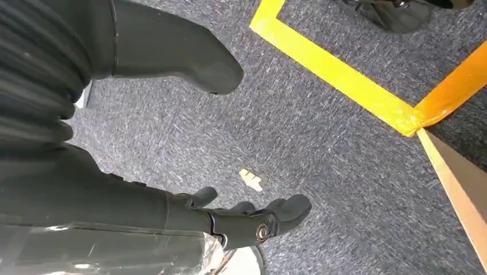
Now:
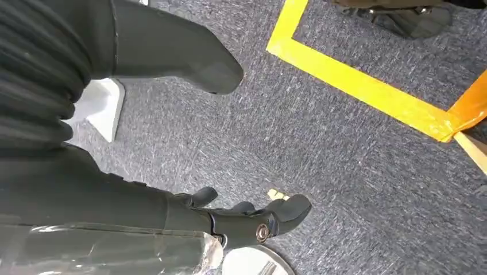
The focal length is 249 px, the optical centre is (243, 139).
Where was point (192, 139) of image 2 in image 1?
[167, 113]
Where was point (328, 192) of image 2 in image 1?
[296, 175]
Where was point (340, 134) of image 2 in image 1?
[313, 121]
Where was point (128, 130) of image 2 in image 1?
[101, 97]
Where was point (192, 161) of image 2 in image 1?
[166, 135]
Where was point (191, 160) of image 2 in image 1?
[165, 134]
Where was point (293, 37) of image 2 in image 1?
[277, 17]
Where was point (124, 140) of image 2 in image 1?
[96, 107]
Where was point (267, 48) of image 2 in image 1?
[250, 26]
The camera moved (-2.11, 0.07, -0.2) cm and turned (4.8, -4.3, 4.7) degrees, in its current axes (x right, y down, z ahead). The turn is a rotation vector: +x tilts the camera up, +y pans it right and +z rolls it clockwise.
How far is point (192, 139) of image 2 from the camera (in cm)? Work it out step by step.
Match in image 1: (167, 113)
Lens distortion: small
With the camera's turn undone = (167, 113) rotated by (-4.8, 4.3, -4.7) degrees = (186, 140)
Disparity in x = 186 - 192 = -6 px, too small to triangulate
Depth by eye ≈ 100.0 cm
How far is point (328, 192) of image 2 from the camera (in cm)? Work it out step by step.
Match in image 1: (296, 175)
Lens distortion: small
With the camera's turn undone = (296, 175) rotated by (-4.8, 4.3, -4.7) degrees = (321, 192)
Disparity in x = 321 - 328 = -7 px, too small to triangulate
Depth by eye ≈ 73.9 cm
